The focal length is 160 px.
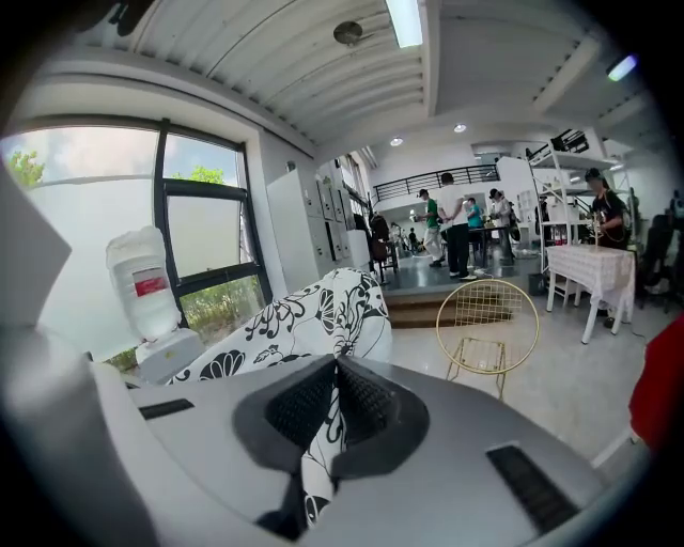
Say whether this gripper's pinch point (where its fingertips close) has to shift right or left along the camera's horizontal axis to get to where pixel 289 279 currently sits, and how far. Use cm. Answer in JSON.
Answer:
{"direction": "left", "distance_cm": 45.9}

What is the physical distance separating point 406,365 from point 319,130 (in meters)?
3.08

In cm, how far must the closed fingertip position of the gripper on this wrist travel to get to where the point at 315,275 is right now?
131.4

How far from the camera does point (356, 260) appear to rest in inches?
84.01

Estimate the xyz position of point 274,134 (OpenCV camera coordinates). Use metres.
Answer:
(-0.770, -1.776, 1.531)

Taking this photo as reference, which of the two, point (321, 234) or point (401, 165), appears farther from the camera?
point (401, 165)

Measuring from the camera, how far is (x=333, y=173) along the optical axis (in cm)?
303.8

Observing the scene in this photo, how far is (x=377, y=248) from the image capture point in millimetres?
2730

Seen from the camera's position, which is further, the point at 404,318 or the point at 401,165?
the point at 401,165

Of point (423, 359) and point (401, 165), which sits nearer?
point (423, 359)

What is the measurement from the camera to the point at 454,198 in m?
1.80

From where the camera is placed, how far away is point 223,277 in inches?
51.36

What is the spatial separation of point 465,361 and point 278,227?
203.8cm

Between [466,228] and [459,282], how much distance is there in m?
0.79

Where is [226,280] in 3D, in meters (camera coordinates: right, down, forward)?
(-1.016, 0.021, 1.323)

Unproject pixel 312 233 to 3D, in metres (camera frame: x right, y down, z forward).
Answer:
(-0.211, -0.391, 1.378)

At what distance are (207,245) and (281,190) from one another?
0.84m

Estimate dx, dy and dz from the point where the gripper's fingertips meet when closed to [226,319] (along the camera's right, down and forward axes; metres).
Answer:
(-1.059, 0.351, 1.256)

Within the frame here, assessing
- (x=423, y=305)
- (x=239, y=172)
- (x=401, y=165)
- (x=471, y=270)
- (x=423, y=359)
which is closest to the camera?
(x=423, y=359)

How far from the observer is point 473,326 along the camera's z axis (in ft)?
4.59

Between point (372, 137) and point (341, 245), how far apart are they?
171.5 cm

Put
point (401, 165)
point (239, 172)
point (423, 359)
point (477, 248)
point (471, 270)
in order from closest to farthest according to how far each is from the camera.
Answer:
point (423, 359), point (239, 172), point (471, 270), point (477, 248), point (401, 165)

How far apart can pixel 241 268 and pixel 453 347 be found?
2157 mm

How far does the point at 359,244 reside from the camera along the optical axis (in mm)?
2191

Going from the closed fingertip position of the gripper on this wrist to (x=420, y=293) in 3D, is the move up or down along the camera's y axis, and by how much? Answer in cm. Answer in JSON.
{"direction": "down", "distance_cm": 16.6}

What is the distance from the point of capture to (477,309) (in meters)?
1.53

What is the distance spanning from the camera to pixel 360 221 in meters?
2.67
